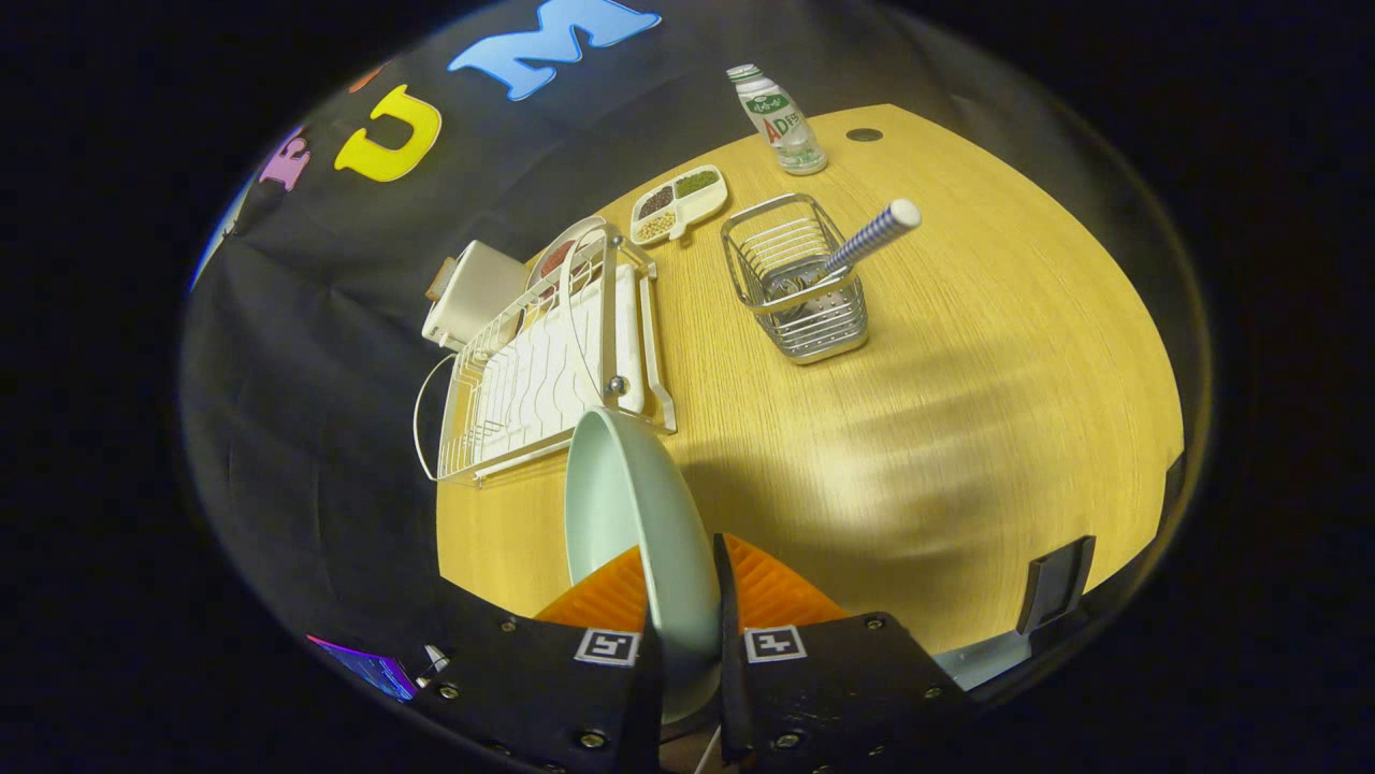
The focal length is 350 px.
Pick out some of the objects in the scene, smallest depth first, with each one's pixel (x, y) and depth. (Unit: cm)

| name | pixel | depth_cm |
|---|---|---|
| white divided plate | [697, 206] | 40.0 |
| white dish rack | [581, 337] | 41.4 |
| white divided plate | [536, 387] | 43.8 |
| white container | [483, 281] | 51.1 |

